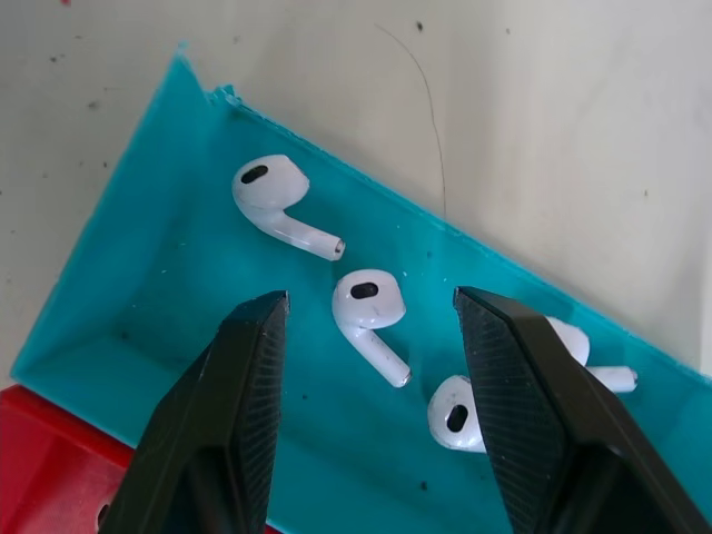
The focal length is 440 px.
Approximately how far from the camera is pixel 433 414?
107 mm

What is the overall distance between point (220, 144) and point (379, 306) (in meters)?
0.06

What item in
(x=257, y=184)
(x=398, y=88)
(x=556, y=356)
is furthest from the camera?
(x=398, y=88)

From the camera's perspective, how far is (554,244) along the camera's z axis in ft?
0.43

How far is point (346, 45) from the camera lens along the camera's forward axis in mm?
123

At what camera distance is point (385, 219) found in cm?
12.0

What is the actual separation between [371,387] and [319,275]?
0.110 ft

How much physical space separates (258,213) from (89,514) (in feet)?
0.29

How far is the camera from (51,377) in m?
0.09

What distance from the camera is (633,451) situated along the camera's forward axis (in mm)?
57

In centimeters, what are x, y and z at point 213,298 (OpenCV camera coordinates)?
(-3.7, 0.9, 11.7)

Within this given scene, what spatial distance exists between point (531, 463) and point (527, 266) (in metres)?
0.08

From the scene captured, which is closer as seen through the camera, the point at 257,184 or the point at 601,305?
the point at 257,184

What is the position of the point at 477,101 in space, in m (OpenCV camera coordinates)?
(0.037, -0.048, 0.127)

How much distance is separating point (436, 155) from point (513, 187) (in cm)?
2.5

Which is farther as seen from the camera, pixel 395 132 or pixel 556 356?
pixel 395 132

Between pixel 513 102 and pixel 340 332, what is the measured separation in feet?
0.27

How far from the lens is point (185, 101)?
0.319ft

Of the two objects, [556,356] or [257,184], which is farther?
[257,184]

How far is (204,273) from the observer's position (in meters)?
0.12

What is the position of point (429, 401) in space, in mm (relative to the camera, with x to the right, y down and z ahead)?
(22, 37, 120)

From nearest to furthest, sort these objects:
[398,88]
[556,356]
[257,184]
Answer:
[556,356], [257,184], [398,88]

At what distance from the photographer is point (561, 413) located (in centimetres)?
5.9
